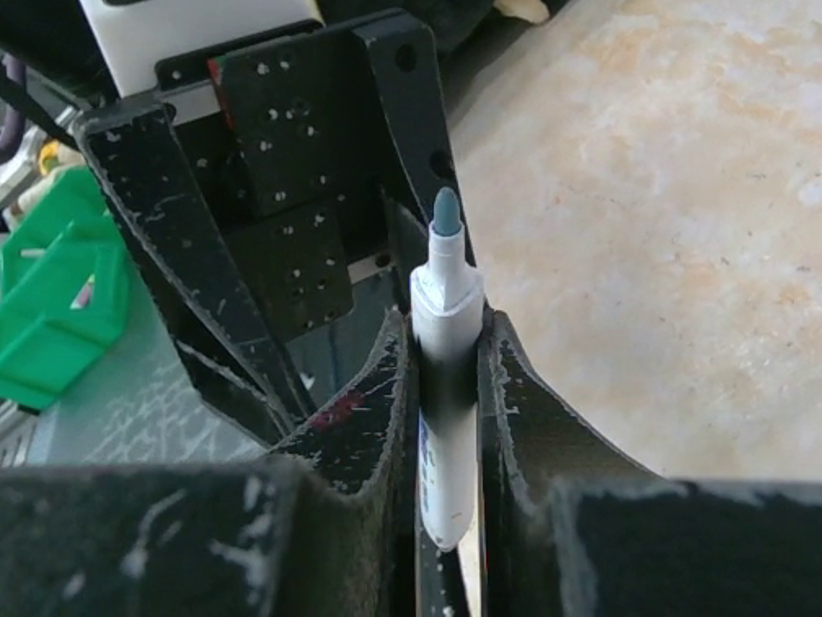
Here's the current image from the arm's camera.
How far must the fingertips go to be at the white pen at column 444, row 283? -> The fingertips are 1.1 inches from the white pen at column 444, row 283.
